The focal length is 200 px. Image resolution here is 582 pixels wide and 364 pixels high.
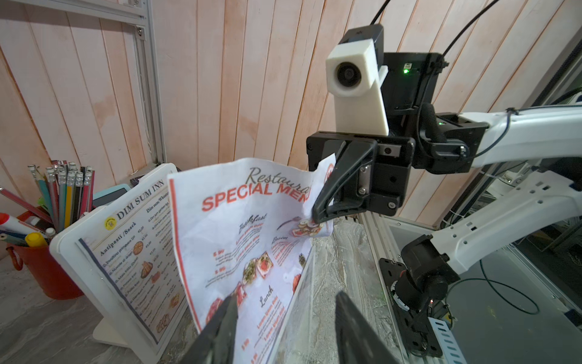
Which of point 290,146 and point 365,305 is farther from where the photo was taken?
point 290,146

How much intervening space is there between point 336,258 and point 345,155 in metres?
0.40

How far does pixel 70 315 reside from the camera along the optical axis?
308 mm

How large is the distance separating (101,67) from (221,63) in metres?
0.27

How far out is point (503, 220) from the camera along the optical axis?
32.8 centimetres

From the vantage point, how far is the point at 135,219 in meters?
0.25

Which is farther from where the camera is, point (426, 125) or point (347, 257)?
point (347, 257)

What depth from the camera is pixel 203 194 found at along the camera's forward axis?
95mm

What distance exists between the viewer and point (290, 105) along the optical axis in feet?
1.97

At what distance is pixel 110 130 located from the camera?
52.5 cm

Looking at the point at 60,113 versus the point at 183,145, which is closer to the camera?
the point at 60,113

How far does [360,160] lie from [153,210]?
268mm

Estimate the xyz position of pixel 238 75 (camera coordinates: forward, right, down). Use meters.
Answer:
(0.576, -0.133, -0.292)

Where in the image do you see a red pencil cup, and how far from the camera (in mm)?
(47,274), 288 mm

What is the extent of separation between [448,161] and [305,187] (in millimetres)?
186

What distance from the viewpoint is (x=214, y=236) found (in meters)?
0.10

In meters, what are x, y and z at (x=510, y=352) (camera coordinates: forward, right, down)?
(0.414, 0.459, 0.316)

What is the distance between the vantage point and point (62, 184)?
0.28 metres
